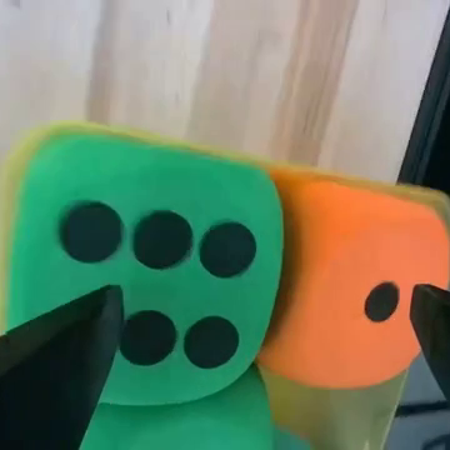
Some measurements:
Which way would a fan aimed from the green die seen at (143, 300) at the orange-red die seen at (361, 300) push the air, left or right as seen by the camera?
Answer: Right.
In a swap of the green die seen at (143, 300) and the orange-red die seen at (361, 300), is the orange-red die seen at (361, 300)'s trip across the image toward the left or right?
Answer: Left.
